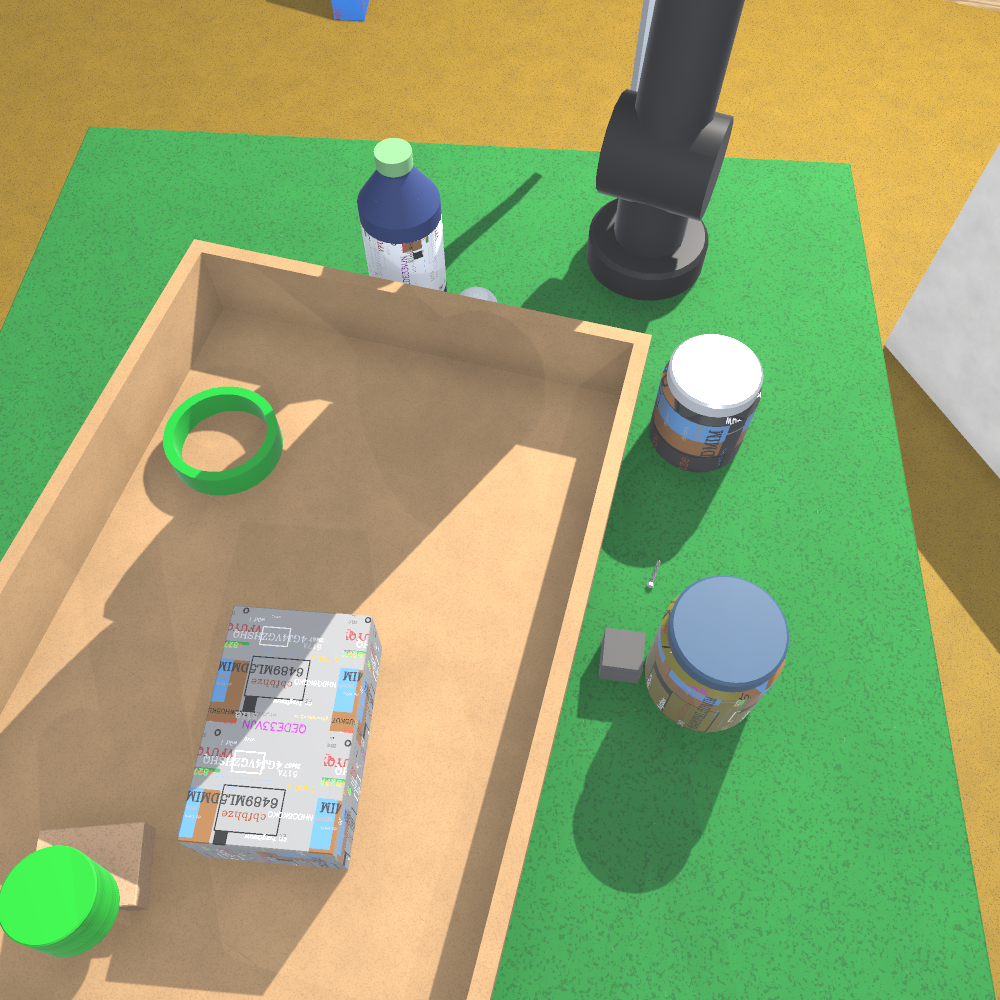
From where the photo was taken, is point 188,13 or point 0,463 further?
point 188,13

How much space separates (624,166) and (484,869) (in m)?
0.548

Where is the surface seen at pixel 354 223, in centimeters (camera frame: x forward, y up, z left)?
(90.1, 27.3, 14.3)

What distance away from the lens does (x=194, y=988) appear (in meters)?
0.570

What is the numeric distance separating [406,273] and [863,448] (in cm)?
41.6

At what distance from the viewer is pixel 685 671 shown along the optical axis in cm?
58.4

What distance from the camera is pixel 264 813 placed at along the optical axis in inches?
22.05

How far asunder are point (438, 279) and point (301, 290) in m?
0.121

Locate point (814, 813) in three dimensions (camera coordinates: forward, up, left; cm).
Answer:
(62.6, -21.5, -21.5)

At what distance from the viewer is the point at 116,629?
0.688 m

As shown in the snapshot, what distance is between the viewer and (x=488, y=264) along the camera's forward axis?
87.4 centimetres

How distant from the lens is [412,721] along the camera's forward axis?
2.145ft

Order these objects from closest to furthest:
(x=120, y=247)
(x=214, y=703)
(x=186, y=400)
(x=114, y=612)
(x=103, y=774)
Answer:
(x=214, y=703) < (x=103, y=774) < (x=114, y=612) < (x=186, y=400) < (x=120, y=247)

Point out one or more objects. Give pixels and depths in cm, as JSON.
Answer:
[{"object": "box", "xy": [285, 739], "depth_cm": 58.2}]

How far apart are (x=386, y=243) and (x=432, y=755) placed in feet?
1.350

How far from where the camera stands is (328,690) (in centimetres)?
59.8

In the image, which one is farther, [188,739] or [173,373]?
[173,373]

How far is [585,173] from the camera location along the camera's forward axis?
0.937 meters
